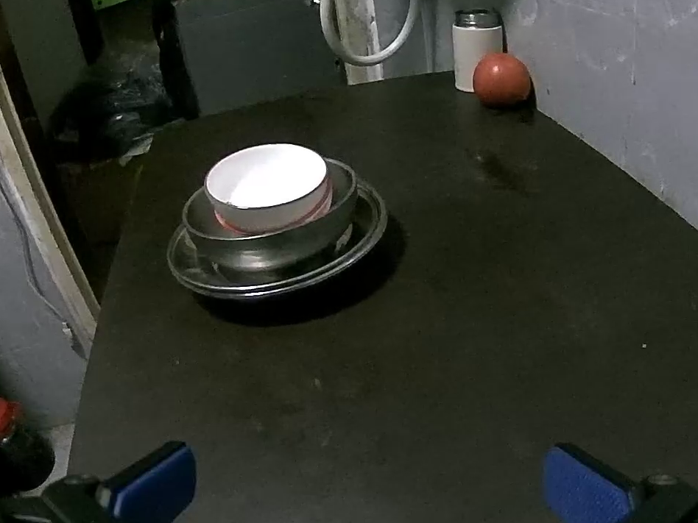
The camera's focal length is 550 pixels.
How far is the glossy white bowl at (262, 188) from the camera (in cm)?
38.2
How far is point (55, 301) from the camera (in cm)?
110.6
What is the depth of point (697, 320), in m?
0.316
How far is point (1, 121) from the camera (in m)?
0.843
